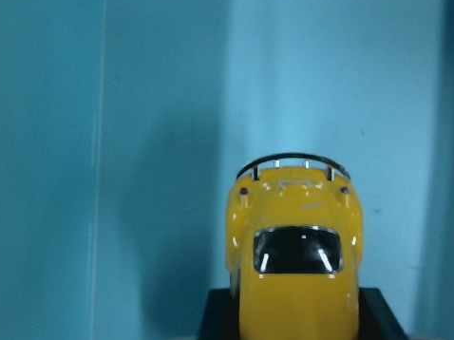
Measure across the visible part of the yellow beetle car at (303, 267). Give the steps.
Physical size ≈ 4.4 cm
Edge pixels: (227, 267), (358, 267)
Size in the image = 358 − 227 = 131 px
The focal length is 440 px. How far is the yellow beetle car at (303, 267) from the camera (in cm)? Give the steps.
Depth = focal length × physical size / size in the image = 440 × 4.4 / 131 = 14.8 cm
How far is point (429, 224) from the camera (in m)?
0.209
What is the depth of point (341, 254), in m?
0.133
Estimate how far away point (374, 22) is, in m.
0.201
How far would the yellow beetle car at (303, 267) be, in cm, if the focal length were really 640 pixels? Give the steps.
Depth = focal length × physical size / size in the image = 640 × 4.4 / 131 = 21.5 cm
